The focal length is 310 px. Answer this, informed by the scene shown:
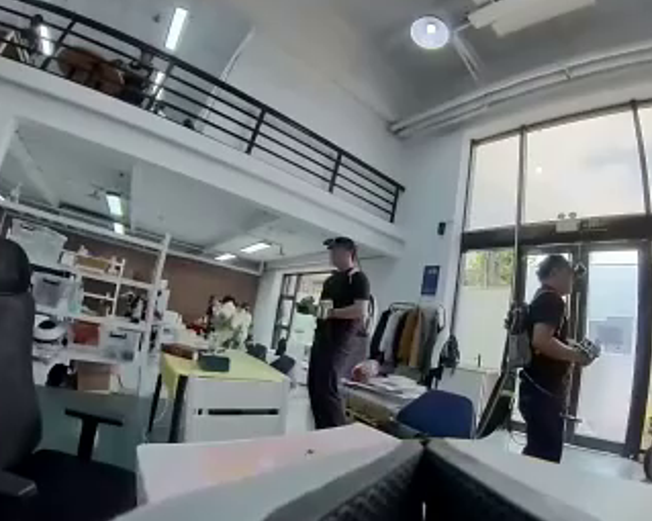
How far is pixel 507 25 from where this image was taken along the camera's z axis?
3097 mm

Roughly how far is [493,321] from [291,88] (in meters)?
4.428

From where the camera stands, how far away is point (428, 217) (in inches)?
185.95

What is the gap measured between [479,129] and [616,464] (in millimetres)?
4974

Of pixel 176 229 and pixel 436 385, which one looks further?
pixel 176 229

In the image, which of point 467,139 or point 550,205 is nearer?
point 550,205

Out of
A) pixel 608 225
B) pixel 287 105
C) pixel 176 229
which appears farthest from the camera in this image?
pixel 176 229

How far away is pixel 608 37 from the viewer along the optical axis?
2.570 meters

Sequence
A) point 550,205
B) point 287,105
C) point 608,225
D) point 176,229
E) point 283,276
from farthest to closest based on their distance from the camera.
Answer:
point 283,276 > point 176,229 > point 287,105 > point 550,205 > point 608,225

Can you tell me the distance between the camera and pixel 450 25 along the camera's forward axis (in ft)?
12.180

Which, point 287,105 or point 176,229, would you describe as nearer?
point 287,105

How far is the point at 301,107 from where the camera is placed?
179.41 inches

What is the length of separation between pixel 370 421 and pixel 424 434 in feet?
6.599

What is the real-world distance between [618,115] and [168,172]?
18.393 ft

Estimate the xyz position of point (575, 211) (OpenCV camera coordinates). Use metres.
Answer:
(3.029, -0.710, 3.011)

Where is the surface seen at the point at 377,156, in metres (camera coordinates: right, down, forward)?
(0.822, -1.827, 5.270)

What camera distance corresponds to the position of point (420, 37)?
3.594m

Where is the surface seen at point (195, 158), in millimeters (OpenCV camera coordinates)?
(-1454, -1107, 3427)

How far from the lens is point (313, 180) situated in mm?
4629

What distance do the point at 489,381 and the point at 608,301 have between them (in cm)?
170.3

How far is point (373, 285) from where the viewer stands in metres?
5.376

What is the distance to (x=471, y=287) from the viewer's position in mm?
4019

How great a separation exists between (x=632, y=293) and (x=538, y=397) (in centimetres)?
231.5
